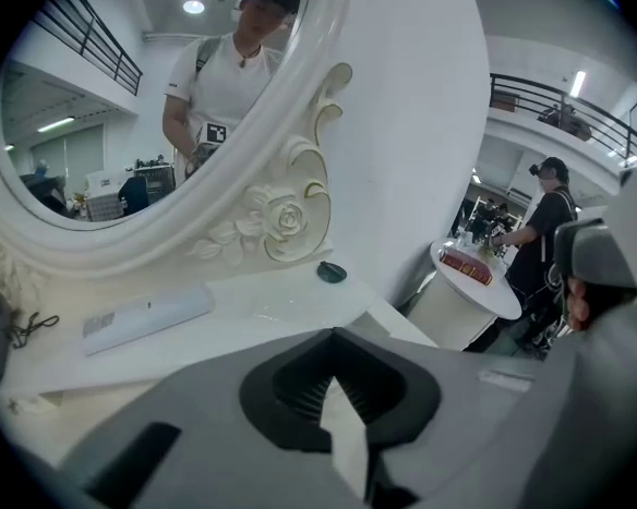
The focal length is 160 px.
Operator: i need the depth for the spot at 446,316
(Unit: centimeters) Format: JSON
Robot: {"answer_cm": 64.2}
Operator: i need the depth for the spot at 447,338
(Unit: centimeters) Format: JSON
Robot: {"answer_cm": 65.1}
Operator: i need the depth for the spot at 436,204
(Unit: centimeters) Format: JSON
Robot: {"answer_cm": 67.8}
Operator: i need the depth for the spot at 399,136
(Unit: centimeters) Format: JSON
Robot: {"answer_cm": 31.4}
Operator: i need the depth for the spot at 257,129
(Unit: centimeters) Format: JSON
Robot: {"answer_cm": 14.6}
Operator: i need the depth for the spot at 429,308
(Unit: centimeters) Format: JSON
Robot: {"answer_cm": 75.3}
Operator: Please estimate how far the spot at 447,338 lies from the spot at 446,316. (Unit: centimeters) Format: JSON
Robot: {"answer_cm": 13.5}
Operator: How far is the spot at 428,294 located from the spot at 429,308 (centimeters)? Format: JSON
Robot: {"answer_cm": 8.0}
